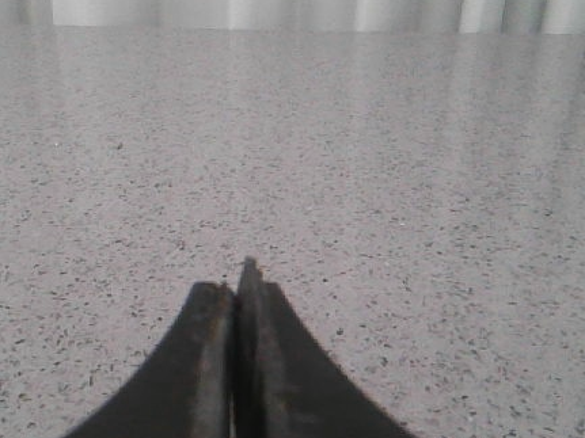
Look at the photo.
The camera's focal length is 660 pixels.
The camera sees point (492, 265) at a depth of 11.4 inches.
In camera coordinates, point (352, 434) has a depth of 2.8 inches.
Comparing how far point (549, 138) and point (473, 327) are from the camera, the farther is point (549, 138).
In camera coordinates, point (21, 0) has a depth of 26.0 inches.
